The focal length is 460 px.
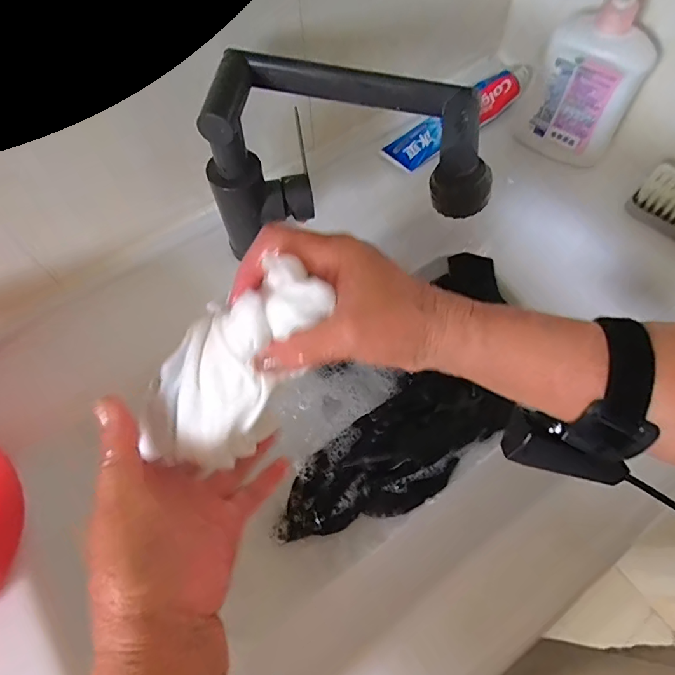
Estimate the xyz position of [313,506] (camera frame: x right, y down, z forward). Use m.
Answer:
(-0.024, 0.169, 0.461)

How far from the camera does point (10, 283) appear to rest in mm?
420

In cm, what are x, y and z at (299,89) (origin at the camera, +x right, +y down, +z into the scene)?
(-3.0, -19.7, 36.4)

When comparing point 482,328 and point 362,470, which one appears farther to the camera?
point 362,470

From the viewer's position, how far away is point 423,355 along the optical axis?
0.814ft

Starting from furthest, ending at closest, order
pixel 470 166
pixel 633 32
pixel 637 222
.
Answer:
pixel 637 222 > pixel 633 32 > pixel 470 166

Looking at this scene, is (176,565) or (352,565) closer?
(176,565)

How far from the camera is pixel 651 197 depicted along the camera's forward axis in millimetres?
463

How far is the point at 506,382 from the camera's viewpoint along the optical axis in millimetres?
260

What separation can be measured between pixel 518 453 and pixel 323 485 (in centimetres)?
23.2

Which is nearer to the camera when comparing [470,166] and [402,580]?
[470,166]

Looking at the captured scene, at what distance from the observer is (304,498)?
46.5cm

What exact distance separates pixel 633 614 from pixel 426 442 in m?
0.99

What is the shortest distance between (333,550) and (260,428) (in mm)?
142

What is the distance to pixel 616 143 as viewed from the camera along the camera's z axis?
1.700 feet

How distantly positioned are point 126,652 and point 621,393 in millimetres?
270

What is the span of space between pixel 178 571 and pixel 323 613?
23.3 centimetres

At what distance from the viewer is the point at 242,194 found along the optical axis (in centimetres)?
39.4

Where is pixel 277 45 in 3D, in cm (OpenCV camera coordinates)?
(-7.0, -34.0, 53.3)

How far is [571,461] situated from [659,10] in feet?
1.55

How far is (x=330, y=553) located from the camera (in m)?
0.45

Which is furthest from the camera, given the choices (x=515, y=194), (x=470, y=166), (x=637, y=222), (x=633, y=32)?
(x=515, y=194)

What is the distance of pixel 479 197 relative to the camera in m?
0.36
